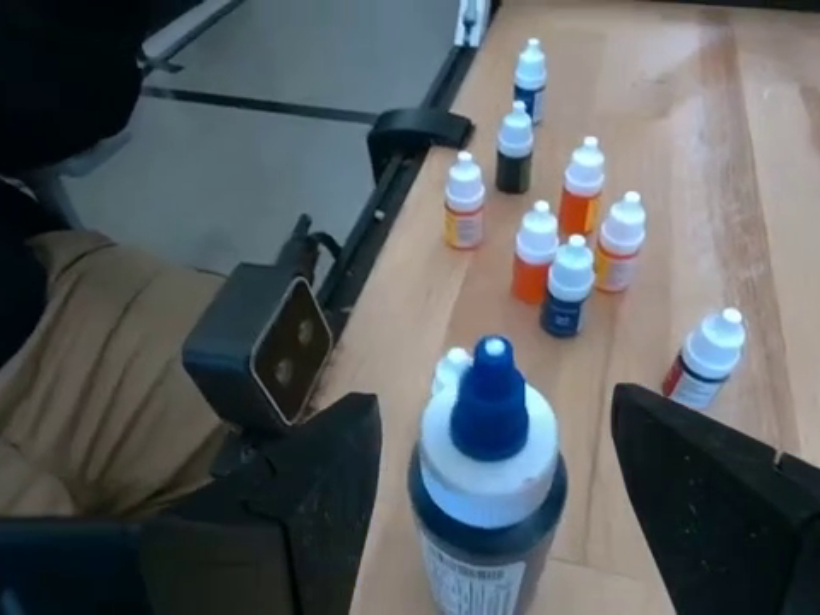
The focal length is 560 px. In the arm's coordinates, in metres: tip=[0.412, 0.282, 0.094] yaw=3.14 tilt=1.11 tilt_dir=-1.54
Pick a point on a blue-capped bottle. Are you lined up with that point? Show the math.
Blue-capped bottle: at (487, 470)
Going straight down, the gripper lands at: (498, 403)
Gap right in the picture ≈ -0.003 m
Gap up in the picture ≈ -0.014 m
Picture right, in the arm's axes = (cos(yaw), sin(yaw)) = (cos(3.14), sin(3.14)) = (-1.000, 0.002)
Picture up, in the arm's axes = (-sin(yaw), cos(yaw)) = (-0.002, -1.000)
Move = gap right × picture right + gap up × picture up = -0.003 × (-1.000, 0.002) + (-0.014) × (-0.002, -1.000) = (0.003, 0.014) m
Target = tip + move = (0.412, 0.282) + (0.003, 0.014) = (0.415, 0.296) m
Distance to move = √(0.003² + 0.014²) = 0.014 m
Lined up (within 0.02 m)? 0.014 < 0.02, so yes
